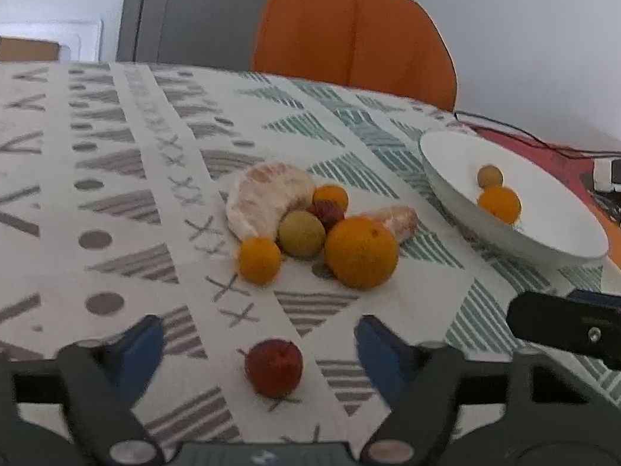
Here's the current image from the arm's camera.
Query: Viewed upside down, would the small red fruit located at (x=274, y=362) look higher in the photo than the yellow-green fruit located at (x=301, y=236)?
a) yes
b) no
Result: a
Query: If the picture were mirrored top-to-bottom, would the small red fruit located at (x=274, y=362) then sit nearer the top edge than the yellow-green fruit located at (x=301, y=236)?
a) yes
b) no
Result: a
